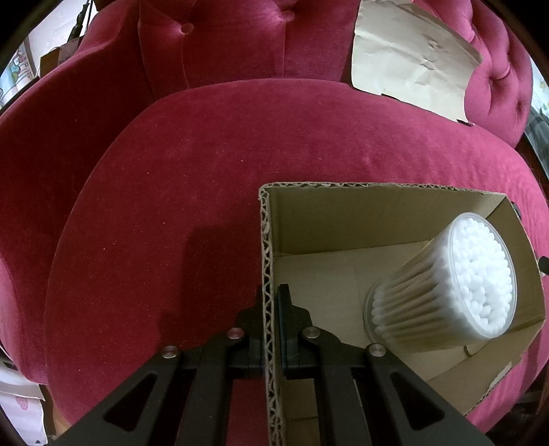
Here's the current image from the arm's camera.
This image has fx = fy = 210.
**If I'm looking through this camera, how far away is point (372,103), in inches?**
9.6

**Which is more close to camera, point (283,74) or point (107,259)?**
point (107,259)

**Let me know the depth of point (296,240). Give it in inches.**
4.9

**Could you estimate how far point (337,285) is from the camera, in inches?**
5.1

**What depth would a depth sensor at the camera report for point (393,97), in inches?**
10.3

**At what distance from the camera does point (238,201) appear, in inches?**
6.5

